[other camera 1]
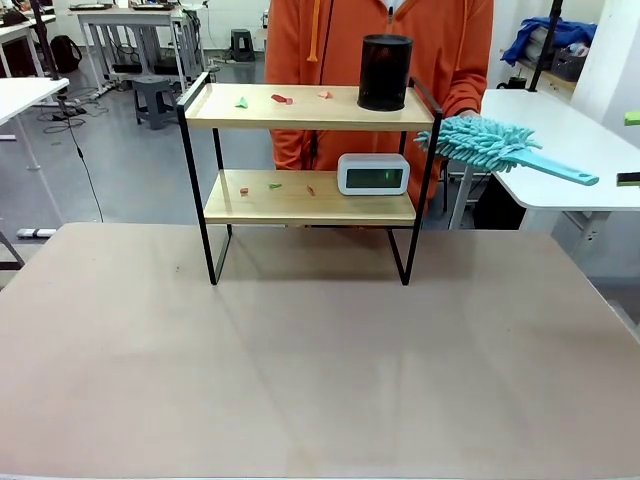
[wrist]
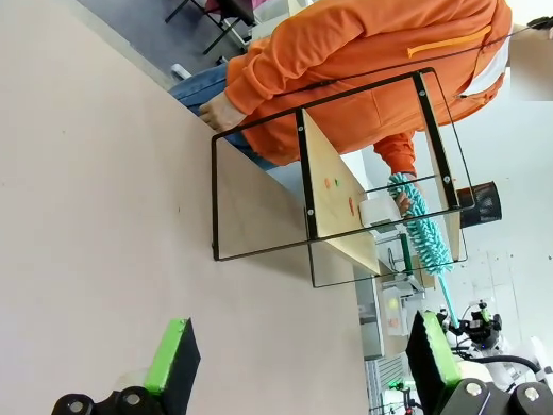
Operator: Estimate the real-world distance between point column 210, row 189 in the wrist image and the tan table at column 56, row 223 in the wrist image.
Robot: My estimate is 29.1 centimetres.
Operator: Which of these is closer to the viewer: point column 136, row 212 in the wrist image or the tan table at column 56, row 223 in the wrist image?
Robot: The tan table at column 56, row 223 in the wrist image is in front.
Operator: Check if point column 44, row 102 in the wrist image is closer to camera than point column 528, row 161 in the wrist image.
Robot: Yes
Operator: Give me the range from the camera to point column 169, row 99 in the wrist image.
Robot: 54.2 centimetres, roughly.
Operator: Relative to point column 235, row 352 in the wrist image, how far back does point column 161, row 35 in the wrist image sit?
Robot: by 158.1 centimetres
